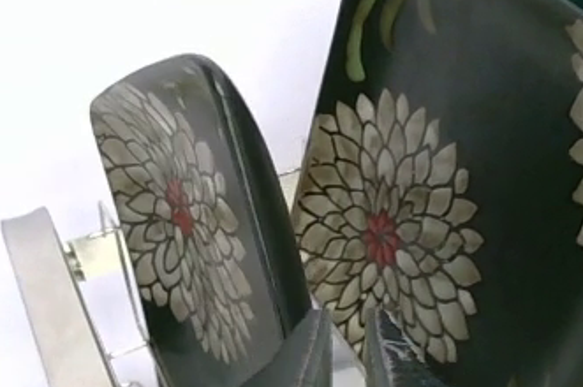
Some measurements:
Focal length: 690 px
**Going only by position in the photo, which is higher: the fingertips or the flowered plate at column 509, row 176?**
the flowered plate at column 509, row 176

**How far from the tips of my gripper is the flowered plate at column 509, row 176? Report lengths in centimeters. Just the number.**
14.2

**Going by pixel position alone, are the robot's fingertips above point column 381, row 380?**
yes

